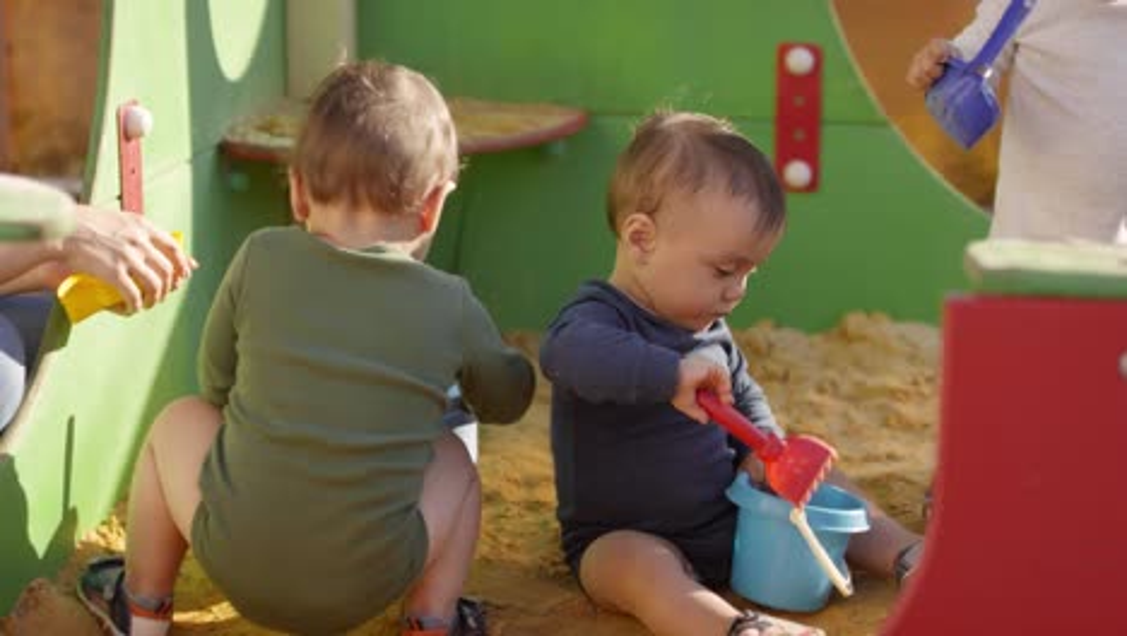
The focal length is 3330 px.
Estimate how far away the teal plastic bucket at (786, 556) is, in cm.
312.6
